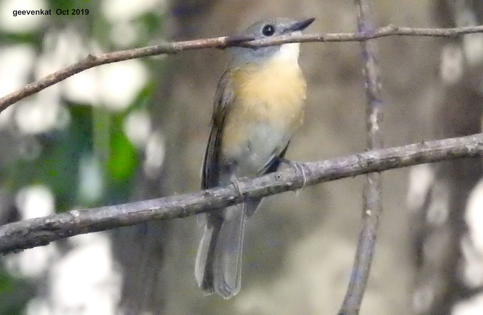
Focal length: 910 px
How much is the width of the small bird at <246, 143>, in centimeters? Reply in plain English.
From the image, the width of the small bird at <246, 143> is estimated at 3.8 cm.
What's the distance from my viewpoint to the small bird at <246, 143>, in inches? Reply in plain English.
From the viewpoint of this photo, the small bird at <246, 143> is 18.0 in away.
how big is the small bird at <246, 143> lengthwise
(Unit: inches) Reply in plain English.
At its longest, the small bird at <246, 143> measures roughly 5.5 in.
